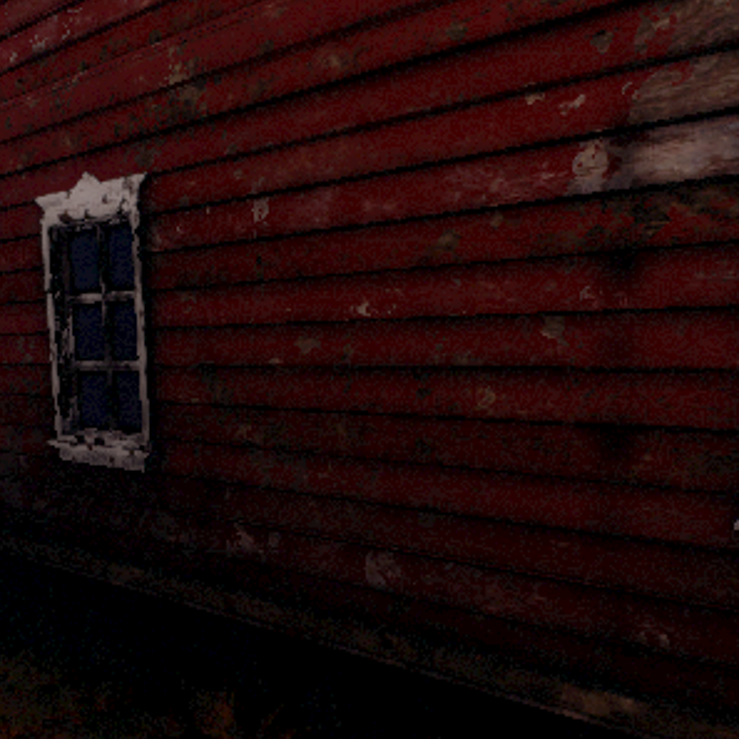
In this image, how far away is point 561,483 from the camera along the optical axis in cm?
333

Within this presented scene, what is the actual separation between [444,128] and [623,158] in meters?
0.74

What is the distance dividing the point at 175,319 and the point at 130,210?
696mm

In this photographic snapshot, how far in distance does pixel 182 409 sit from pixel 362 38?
2.10m

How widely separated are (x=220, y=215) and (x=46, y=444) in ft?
6.76

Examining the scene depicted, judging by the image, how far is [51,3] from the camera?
4835 millimetres

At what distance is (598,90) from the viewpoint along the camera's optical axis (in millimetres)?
3193

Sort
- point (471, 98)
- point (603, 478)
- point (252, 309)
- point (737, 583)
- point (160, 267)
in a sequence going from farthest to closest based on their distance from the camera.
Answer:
point (160, 267) > point (252, 309) > point (471, 98) > point (603, 478) > point (737, 583)

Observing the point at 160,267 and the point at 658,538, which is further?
the point at 160,267

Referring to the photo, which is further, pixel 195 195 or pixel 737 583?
pixel 195 195

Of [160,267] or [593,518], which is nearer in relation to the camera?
[593,518]

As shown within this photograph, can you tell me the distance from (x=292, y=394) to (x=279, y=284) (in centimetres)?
55

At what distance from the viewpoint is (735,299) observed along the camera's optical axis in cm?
298

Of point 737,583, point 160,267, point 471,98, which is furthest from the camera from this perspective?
point 160,267

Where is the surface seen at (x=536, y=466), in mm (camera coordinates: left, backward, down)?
(-652, -3366, 408)

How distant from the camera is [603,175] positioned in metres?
3.19

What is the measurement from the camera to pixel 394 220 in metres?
3.65

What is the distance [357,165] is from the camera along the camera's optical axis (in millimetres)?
3741

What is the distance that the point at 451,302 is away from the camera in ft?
11.6

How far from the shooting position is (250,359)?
4.15m

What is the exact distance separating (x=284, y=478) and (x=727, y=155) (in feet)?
7.62

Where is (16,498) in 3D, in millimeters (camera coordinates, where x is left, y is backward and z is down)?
(2597, -5456, 949)

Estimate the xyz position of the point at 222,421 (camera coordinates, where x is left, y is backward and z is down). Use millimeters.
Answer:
(818, -4294, 294)
